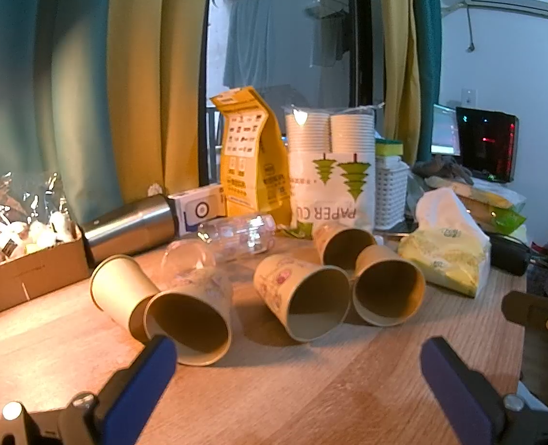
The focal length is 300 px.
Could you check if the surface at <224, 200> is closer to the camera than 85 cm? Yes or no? yes
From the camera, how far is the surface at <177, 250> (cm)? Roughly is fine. 35
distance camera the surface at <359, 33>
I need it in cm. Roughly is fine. 109
